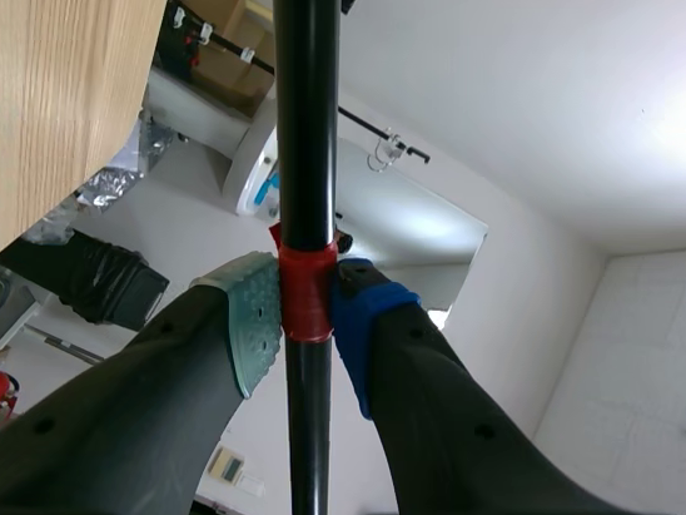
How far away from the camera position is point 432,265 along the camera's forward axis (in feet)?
8.33

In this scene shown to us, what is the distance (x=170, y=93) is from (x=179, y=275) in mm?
794

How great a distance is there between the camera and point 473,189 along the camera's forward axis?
2549 mm

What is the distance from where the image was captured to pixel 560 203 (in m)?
2.42

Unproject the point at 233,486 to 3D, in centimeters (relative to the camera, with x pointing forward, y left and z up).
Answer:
(231.3, 51.9, -108.5)

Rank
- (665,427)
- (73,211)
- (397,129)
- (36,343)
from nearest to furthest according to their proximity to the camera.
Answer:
(73,211) < (665,427) < (36,343) < (397,129)

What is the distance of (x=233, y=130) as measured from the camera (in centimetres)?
201.9

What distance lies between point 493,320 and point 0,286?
7.266 feet

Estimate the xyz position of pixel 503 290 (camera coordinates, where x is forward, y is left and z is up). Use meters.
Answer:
(2.555, -0.844, -0.171)

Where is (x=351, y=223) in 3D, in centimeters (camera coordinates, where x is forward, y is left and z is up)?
(249.3, -4.2, 17.2)

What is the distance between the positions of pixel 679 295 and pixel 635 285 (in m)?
0.29

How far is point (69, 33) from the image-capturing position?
0.913 ft

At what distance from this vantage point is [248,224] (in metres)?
2.33

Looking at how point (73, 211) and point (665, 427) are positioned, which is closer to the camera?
point (73, 211)

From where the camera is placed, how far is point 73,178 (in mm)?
384

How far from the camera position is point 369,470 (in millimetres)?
2378

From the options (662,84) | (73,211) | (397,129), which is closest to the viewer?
(662,84)

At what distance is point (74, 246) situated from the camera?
1.85 metres

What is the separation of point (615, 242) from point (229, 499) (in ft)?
7.60

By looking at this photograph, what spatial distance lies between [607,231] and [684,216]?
1.456 feet

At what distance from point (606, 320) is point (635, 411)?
0.55 m

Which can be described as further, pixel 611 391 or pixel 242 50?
pixel 611 391

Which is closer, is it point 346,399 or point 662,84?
point 662,84
